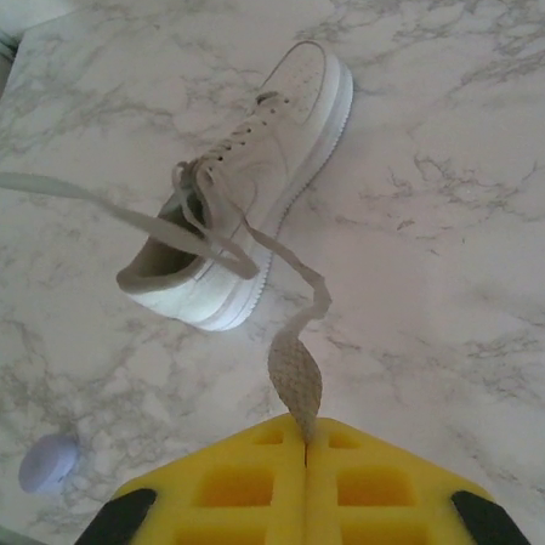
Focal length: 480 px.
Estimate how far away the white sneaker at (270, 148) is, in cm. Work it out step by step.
Physical size ~ 26.5 cm
Edge pixels: (170, 317), (328, 51)
Size in pixels = sqrt((328 - 170)**2 + (317 - 51)**2) = 309 px
Distance from the camera = focal length * physical size / size in pixels = 480 * 26.5 / 309 = 41.2 cm
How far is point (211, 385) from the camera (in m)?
0.423
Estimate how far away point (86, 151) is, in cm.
62.0
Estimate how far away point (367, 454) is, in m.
0.074
